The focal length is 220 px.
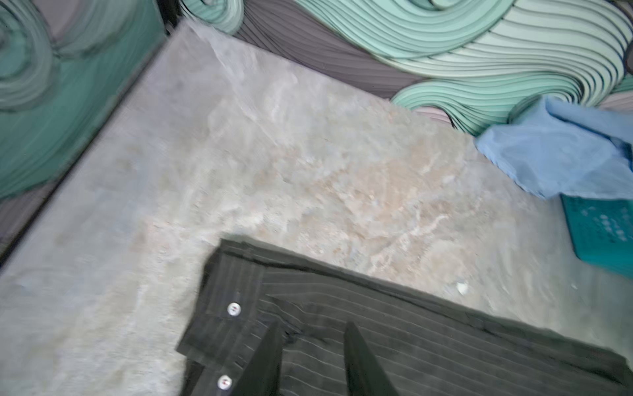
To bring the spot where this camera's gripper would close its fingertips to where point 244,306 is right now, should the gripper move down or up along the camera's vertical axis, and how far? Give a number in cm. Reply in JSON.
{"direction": "down", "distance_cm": 6.0}

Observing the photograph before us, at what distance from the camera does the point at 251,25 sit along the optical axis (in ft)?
1.365

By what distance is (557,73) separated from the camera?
37.9 centimetres

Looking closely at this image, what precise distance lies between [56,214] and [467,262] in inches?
22.27

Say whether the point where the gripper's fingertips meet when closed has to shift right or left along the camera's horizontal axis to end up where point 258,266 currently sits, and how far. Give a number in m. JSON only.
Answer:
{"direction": "left", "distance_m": 0.064}

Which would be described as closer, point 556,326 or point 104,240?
point 104,240

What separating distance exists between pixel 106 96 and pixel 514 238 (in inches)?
28.92

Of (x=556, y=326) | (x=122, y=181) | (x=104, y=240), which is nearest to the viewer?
(x=104, y=240)

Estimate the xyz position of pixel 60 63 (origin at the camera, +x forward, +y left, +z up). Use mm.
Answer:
(278, 315, 164)

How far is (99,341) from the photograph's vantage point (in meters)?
0.225

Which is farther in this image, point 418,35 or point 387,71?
point 387,71

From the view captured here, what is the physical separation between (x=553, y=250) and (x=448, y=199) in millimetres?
232

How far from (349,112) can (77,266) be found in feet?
1.424

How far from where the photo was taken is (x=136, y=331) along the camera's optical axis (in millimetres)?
235

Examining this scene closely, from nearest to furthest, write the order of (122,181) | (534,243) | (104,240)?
(104,240), (122,181), (534,243)

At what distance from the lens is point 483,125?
0.479 metres

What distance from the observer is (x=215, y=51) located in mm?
392

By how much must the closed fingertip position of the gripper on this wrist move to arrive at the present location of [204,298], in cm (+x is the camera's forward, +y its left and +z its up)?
(15.4, 12.0, -4.9)

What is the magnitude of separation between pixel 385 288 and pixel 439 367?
107 millimetres

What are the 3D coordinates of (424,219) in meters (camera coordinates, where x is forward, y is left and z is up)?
(0.375, -0.190, -0.027)

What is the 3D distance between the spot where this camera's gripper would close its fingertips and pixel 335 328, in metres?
0.206

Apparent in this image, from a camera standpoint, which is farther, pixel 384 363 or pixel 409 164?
pixel 409 164

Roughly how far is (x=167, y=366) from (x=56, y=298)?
0.432 feet

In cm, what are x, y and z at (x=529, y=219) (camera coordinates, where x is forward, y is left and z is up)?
(43.5, -42.7, -3.1)

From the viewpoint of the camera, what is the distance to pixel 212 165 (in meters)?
0.318

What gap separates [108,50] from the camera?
0.334 meters

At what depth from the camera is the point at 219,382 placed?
22.0 cm
